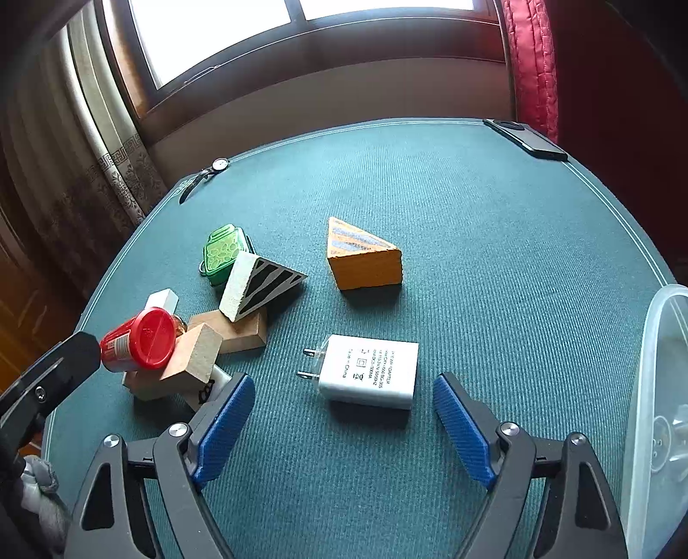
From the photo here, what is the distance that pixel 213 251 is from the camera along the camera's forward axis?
19.9cm

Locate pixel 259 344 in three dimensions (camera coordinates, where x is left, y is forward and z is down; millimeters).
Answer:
(53, 156, 26)

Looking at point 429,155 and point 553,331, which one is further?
point 429,155

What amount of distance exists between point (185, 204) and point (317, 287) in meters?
0.346

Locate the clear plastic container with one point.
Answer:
[658, 409]

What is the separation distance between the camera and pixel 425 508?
0.088 meters

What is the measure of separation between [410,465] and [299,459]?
54mm

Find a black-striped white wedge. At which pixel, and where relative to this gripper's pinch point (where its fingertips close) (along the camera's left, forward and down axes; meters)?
(258, 284), offset (0.053, 0.023, -0.047)

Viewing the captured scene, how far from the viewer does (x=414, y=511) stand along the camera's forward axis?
89 millimetres

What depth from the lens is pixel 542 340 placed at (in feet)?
0.396

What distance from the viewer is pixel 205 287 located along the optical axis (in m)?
0.207

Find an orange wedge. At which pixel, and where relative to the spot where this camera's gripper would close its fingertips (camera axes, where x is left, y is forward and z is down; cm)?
[363,260], offset (-0.9, 2.0, -6.0)

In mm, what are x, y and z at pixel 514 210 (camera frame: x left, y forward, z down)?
(-147, 188, -80)

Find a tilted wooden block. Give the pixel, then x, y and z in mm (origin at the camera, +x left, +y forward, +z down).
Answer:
(189,363), at (71, 104, 28)

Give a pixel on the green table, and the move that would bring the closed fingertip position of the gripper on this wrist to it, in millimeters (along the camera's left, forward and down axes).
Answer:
(495, 241), offset (-110, 42, -82)

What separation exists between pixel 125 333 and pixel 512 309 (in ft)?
0.718

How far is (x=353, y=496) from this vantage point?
0.099 metres

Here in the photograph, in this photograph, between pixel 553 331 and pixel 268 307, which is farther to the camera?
pixel 268 307

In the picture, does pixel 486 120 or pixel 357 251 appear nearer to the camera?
pixel 357 251

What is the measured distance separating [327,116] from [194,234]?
1.517 ft

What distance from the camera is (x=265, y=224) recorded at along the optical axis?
0.243m

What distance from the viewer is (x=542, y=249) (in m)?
0.158
